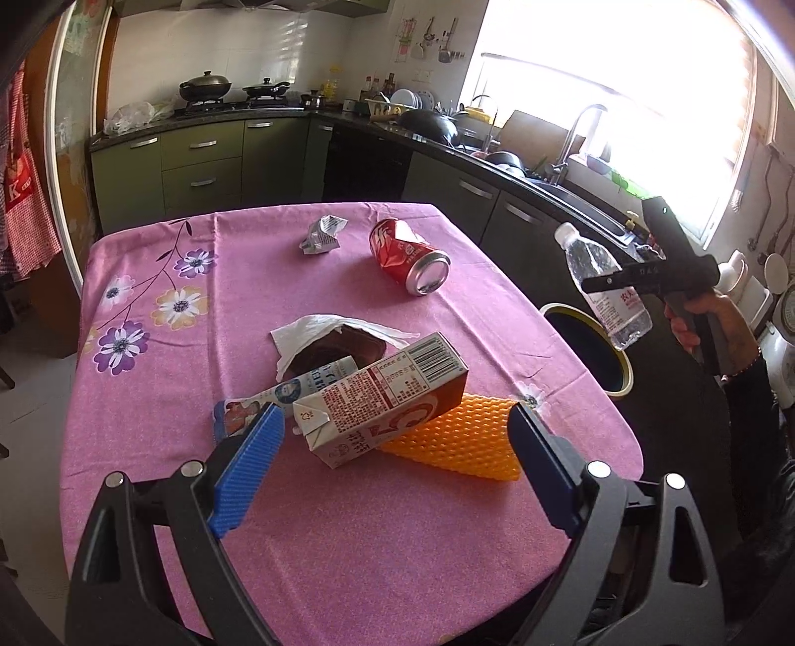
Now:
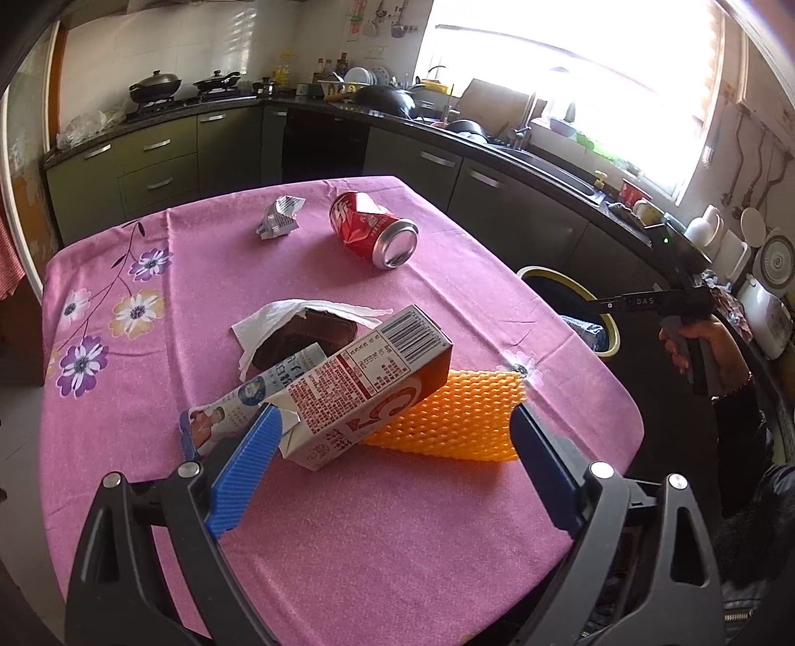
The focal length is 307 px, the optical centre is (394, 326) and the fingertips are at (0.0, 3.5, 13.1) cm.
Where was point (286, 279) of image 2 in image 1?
[325, 294]
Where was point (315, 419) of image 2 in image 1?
[343, 420]
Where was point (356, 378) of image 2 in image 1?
[382, 390]
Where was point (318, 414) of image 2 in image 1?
[346, 416]
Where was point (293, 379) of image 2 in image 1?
[326, 384]
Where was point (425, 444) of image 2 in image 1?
[435, 456]
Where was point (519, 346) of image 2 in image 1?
[533, 378]
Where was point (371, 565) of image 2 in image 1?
[371, 557]
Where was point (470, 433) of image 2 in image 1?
[476, 451]
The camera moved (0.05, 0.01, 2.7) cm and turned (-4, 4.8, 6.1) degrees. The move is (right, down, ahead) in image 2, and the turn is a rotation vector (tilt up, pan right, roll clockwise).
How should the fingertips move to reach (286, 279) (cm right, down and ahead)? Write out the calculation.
Match in image 1: (325, 294)
Lens distortion: small
With the camera's turn undone = (325, 294) rotated by (4, -4.8, -6.1) degrees = (292, 280)
Parallax in x = 292 - 286 = 6 px, too small to triangulate
Depth ≈ 30.6 cm
Right of the camera ≈ -11.4 cm
Down from the camera ≈ -5.0 cm
Offset = (right, down, depth) - fingertips = (-11.4, -5.0, 30.6) - (0.0, 3.5, 13.1) = (-11.4, -8.5, 17.5) cm
Between the fingers? no
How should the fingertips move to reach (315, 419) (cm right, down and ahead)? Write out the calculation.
Match in image 1: (343, 420)
Lens distortion: small
With the camera's turn undone = (343, 420) rotated by (4, -4.8, -6.1) degrees = (327, 405)
Parallax in y = 405 - 419 = -14 px
Pixels from centre = 405 - 326 = 79 px
Depth = (focal length · move down - pixels from centre · move ahead) / parallax = (307 · 0.01 - 79 · 2.7) / (-14) = (3.07 - 213.3) / (-14) = -210.23 / (-14) = 15.0 cm
Right of the camera ≈ -4.1 cm
Down from the camera ≈ 4.8 cm
Offset = (right, down, depth) - fingertips = (-4.1, 4.8, 15.0) - (0.0, 3.5, 13.1) = (-4.1, 1.3, 1.9) cm
Between the fingers? no
